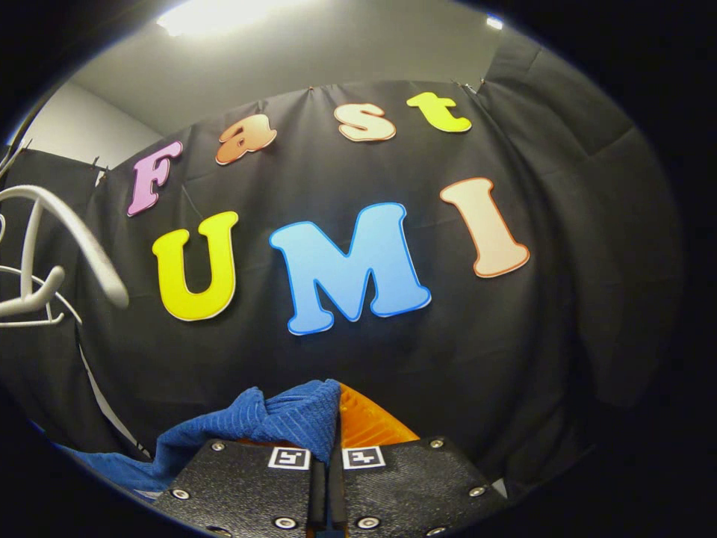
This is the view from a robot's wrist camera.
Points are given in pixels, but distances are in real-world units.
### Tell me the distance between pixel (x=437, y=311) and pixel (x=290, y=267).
~356 millimetres

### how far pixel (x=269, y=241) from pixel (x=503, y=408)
~792 millimetres

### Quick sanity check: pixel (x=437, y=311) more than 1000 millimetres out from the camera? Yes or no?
no

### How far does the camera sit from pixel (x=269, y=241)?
~559 millimetres

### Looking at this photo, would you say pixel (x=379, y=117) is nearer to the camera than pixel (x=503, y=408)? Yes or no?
no

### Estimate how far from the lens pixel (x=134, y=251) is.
~554 millimetres

